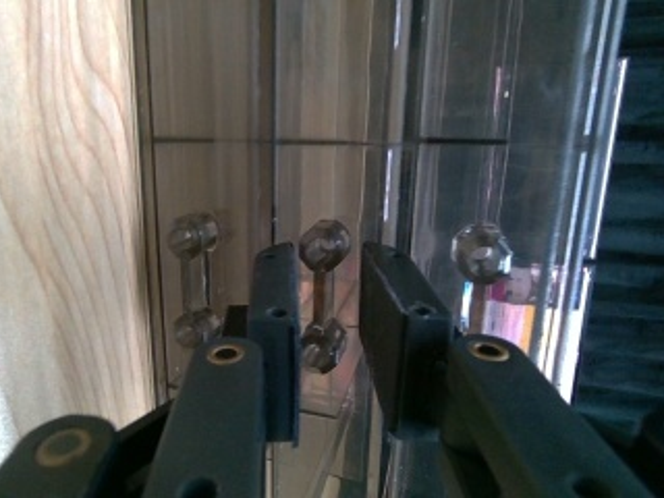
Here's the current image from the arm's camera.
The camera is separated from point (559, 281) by 4.0 in.
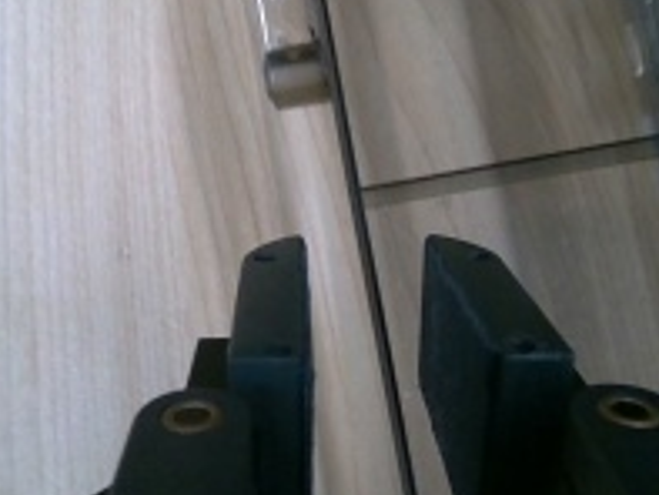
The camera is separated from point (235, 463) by 2.5 in.
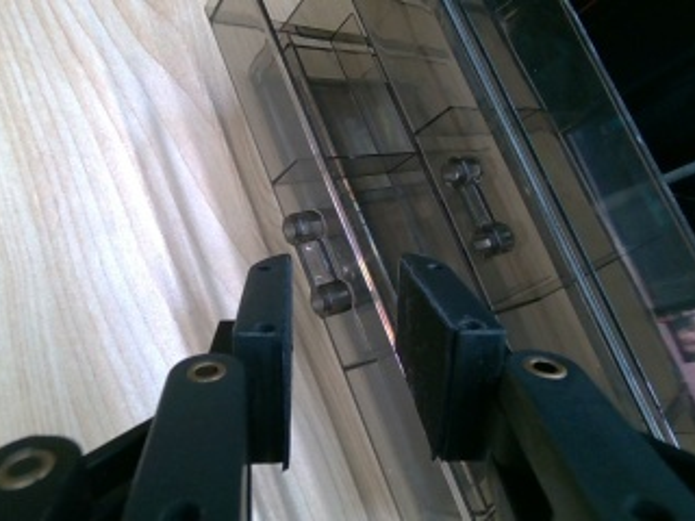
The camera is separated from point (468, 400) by 3.0 in.
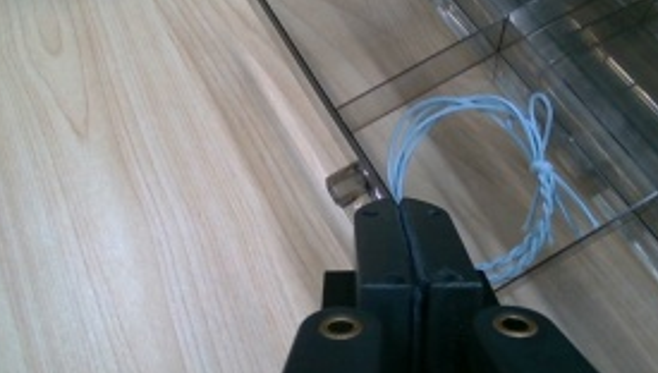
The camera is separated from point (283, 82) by 8.8 in.
